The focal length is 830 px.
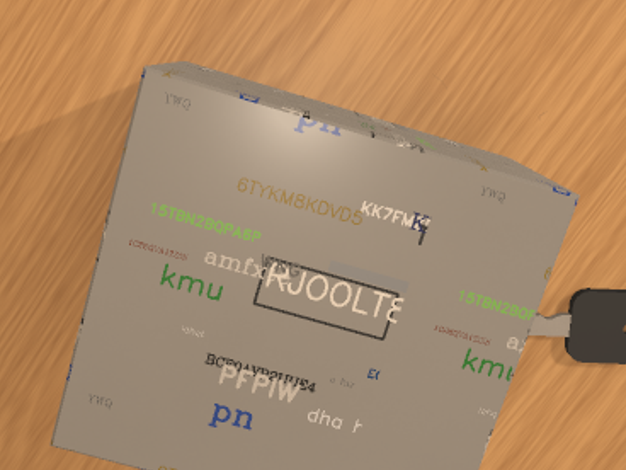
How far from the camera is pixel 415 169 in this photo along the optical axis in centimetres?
19.0

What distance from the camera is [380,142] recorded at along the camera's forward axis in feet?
0.618

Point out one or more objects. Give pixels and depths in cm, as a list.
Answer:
- key [599, 326]: 26.8 cm
- box [307, 302]: 19.6 cm

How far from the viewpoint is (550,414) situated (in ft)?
0.913

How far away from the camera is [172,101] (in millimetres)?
185

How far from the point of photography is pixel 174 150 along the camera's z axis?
7.40 inches

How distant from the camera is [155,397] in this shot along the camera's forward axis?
20.1 centimetres

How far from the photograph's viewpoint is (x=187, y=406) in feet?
0.663
